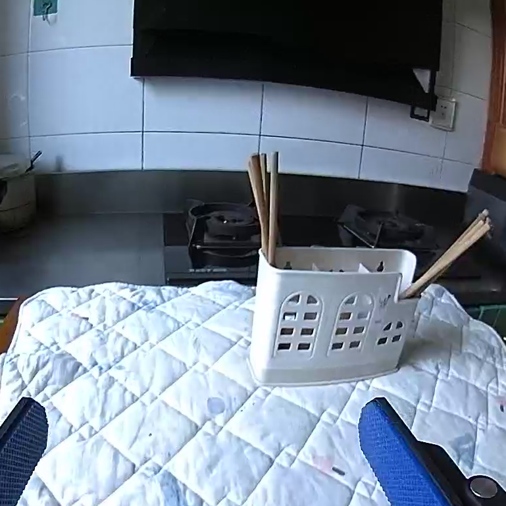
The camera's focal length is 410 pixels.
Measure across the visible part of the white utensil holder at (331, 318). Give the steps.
Physical span ≈ 15.5 cm
Edges: (333, 248), (333, 382)
Span in pixels = 382 - 248 = 134 px
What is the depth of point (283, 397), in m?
0.427
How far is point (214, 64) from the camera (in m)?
0.930
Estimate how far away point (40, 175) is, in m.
1.042
